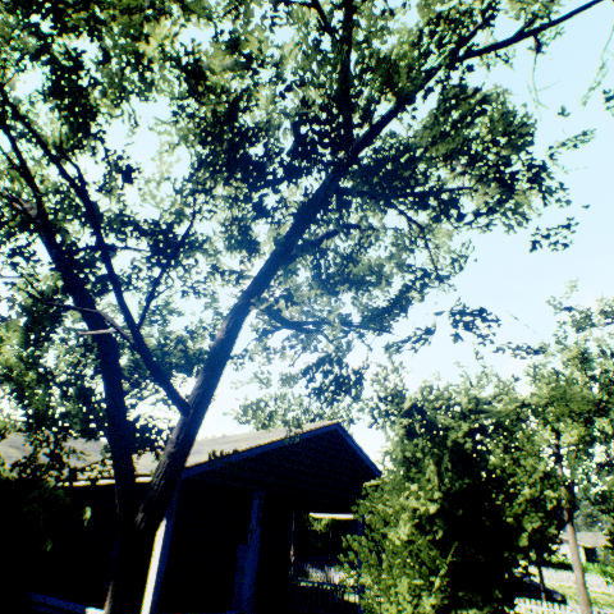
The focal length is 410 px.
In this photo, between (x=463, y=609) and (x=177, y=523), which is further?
(x=177, y=523)

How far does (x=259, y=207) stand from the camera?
334 centimetres

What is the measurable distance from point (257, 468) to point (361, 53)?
9256mm

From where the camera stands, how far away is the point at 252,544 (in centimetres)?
917

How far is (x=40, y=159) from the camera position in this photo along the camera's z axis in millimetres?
4407

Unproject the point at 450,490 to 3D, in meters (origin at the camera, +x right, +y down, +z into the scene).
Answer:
(2.32, 2.97, 6.46)

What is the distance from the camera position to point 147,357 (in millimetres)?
2837

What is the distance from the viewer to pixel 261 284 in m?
3.41

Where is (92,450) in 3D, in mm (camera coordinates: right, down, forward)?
(-7580, 5118, 14276)

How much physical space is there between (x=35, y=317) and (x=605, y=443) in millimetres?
12587

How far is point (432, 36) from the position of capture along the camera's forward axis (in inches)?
104

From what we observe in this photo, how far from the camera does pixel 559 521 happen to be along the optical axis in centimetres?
1879

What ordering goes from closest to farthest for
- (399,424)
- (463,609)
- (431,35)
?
(431,35) → (463,609) → (399,424)

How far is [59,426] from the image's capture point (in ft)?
10.9

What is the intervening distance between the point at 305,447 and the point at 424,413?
4985 mm

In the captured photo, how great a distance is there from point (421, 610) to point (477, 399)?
3396 mm

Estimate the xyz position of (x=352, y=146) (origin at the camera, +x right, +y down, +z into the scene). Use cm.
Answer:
(38, -133, 348)

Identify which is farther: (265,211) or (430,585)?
(430,585)

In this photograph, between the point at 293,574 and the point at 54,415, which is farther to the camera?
the point at 293,574

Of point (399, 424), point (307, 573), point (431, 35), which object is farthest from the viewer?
point (307, 573)

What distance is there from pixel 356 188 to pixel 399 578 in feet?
18.3

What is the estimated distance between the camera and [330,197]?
141 inches

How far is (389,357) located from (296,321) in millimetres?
1200
